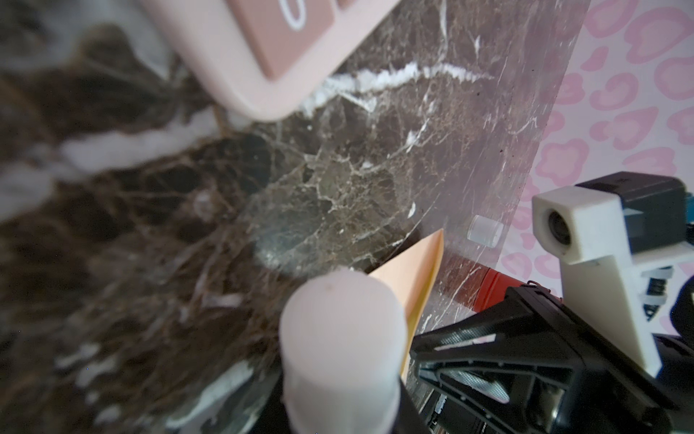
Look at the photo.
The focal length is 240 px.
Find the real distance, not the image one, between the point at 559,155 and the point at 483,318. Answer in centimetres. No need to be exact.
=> 54 centimetres.
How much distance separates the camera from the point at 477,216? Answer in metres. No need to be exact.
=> 0.25 metres.
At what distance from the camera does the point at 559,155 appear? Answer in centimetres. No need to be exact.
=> 51 centimetres.
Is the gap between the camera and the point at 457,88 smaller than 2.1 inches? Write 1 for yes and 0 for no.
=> 0
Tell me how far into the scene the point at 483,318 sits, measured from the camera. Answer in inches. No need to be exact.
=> 6 inches.
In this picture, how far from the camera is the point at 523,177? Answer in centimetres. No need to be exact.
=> 45 centimetres.
